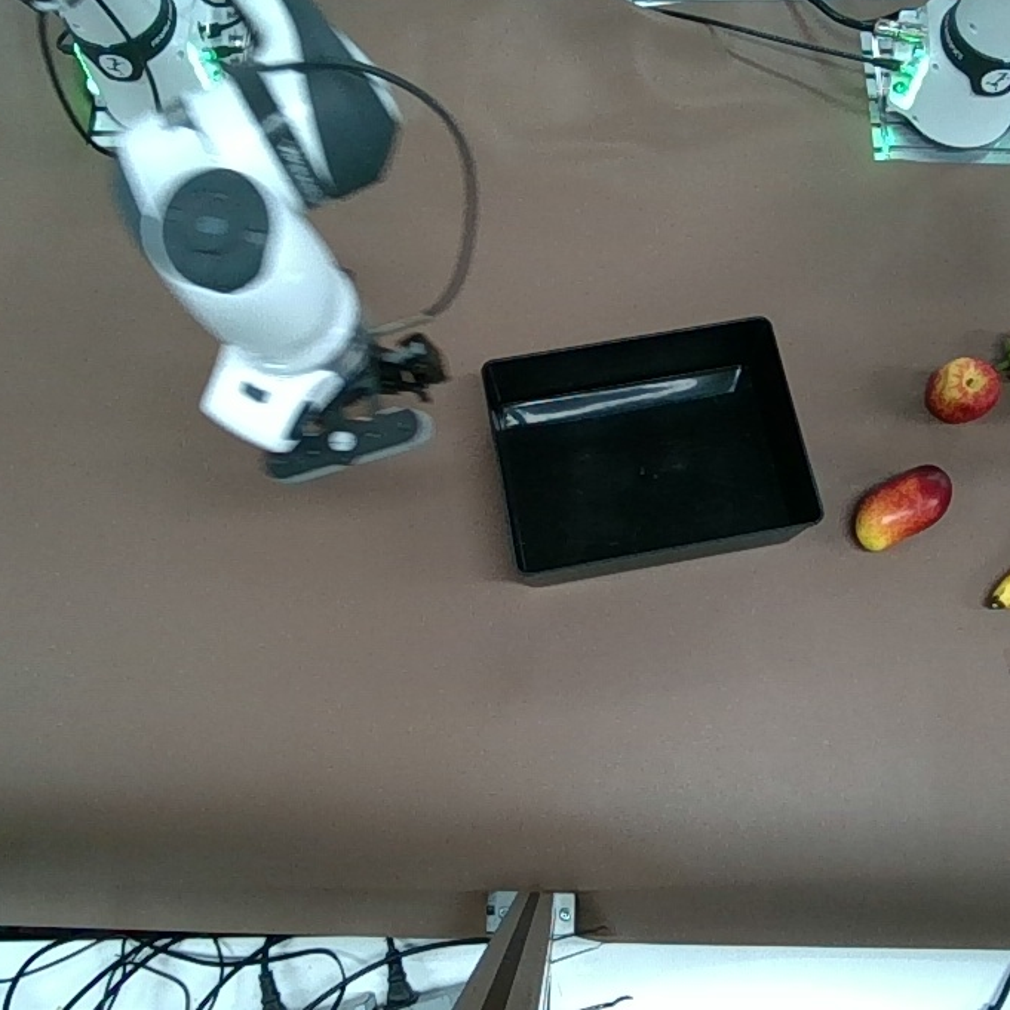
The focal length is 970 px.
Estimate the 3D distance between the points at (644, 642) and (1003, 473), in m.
0.46
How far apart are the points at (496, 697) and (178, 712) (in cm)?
33.6
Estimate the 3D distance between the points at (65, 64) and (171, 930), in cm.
107.8
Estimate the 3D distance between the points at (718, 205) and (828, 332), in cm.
21.8
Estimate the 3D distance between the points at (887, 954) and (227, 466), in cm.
87.1
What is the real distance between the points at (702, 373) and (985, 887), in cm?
62.1
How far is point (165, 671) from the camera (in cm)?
103.9
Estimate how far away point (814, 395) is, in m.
1.15
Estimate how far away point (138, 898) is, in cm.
96.7
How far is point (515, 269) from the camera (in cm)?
120.3
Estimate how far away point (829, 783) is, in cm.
100.4
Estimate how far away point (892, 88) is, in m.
1.27
